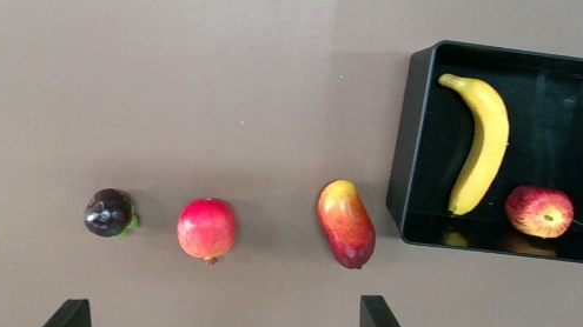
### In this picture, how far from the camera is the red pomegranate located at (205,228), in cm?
The depth is 57.5 centimetres.

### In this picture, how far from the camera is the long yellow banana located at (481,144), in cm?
The depth is 59.0 centimetres.

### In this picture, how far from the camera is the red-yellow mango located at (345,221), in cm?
The depth is 58.3 centimetres.

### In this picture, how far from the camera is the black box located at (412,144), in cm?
The depth is 54.1 centimetres.

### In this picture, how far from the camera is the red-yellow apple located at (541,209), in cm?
The depth is 58.0 centimetres.

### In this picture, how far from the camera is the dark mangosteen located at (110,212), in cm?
The depth is 58.1 centimetres.

